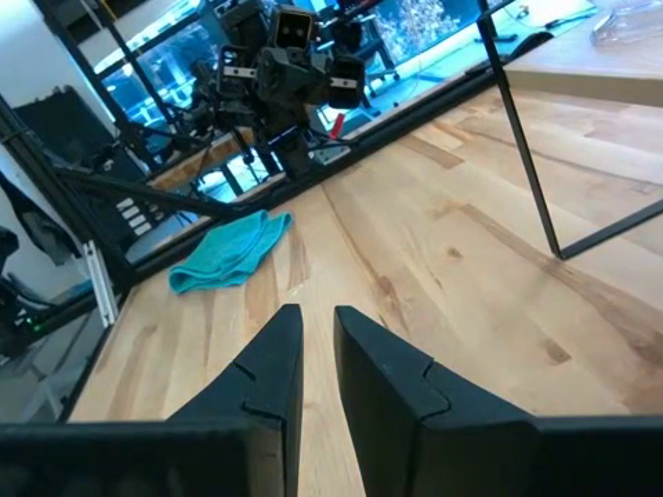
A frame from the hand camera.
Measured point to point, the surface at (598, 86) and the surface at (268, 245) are 0.455 metres apart.
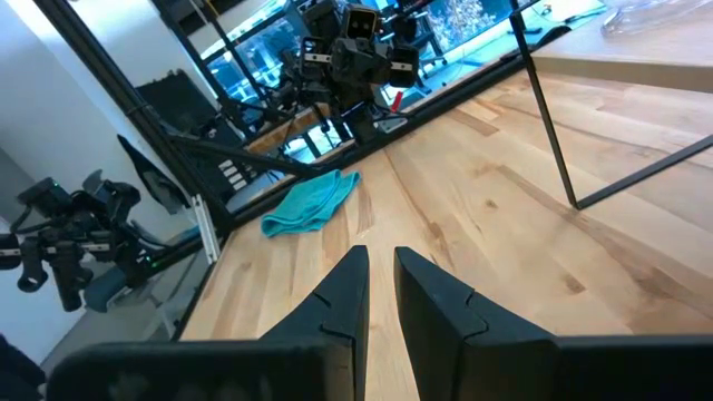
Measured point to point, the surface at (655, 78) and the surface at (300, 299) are 0.383 metres apart.
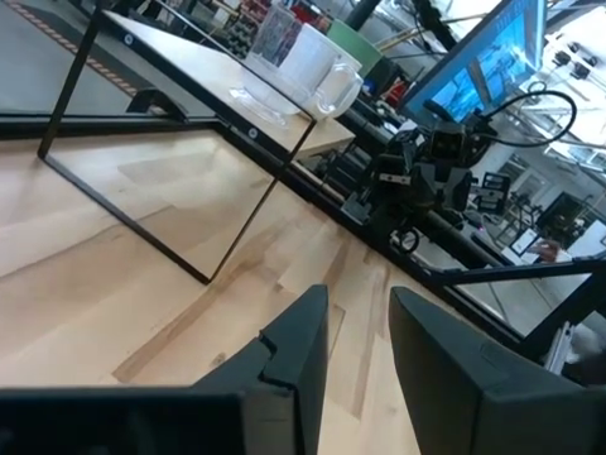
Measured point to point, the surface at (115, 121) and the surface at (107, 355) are 0.381 metres apart.
